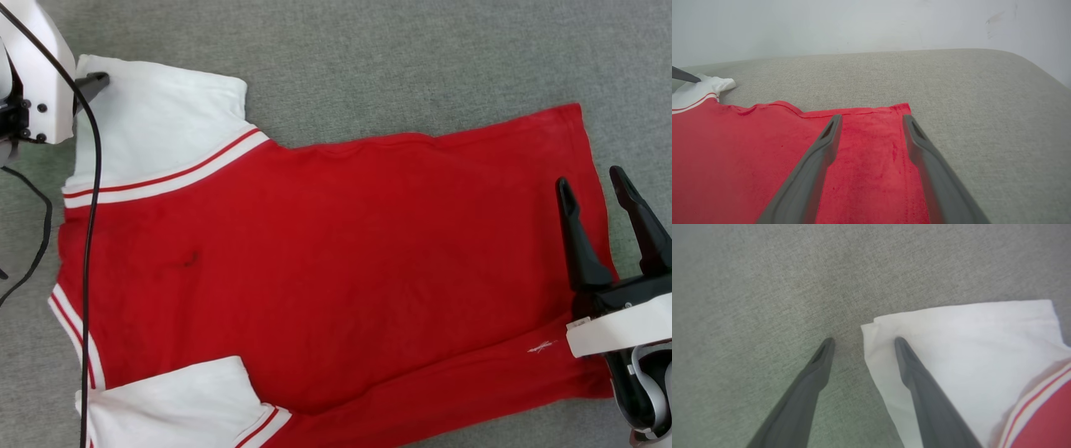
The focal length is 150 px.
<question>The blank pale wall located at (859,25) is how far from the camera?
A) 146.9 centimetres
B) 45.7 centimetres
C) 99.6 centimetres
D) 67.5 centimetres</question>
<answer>B</answer>
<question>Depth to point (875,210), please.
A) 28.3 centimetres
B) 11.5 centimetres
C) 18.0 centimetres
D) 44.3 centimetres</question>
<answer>B</answer>
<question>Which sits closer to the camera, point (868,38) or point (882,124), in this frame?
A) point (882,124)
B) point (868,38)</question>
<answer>A</answer>
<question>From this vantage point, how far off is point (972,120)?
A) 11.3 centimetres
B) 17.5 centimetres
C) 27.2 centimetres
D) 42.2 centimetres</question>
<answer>B</answer>
